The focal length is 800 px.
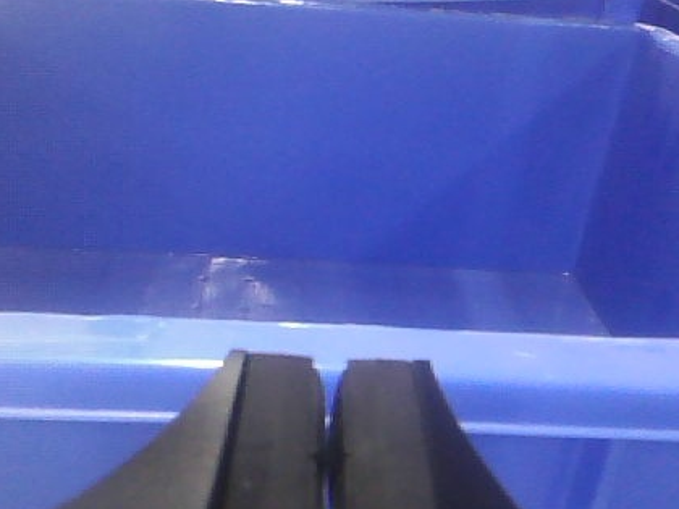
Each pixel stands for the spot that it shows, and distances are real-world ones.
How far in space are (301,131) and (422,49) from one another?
8.6 centimetres

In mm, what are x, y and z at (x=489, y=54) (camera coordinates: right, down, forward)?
(88, -118, 470)

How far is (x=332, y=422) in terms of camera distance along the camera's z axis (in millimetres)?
106

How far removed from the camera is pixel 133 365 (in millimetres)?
142

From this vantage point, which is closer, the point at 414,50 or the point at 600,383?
the point at 600,383

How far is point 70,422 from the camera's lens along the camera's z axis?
148mm

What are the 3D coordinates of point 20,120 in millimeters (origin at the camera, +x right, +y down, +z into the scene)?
(-191, -80, 470)

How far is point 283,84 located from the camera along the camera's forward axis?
46.8 centimetres

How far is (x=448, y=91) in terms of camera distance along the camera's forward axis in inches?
18.86

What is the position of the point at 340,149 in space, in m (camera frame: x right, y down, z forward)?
(0.001, -0.065, 0.487)

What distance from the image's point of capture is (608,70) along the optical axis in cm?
47.8

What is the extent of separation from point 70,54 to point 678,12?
1.203ft

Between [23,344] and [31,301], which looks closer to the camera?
[23,344]

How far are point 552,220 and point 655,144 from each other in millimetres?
93

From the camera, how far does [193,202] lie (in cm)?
50.0

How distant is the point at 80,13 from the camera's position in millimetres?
447

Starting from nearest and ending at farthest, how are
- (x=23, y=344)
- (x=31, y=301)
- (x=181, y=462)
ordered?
1. (x=181, y=462)
2. (x=23, y=344)
3. (x=31, y=301)

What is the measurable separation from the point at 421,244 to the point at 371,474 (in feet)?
1.438

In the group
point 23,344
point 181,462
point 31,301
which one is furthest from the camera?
point 31,301

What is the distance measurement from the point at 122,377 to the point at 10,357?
0.069 feet

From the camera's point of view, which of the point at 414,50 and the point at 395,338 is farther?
the point at 414,50

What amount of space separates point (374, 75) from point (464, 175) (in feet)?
0.287

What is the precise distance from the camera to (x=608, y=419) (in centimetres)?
16.5
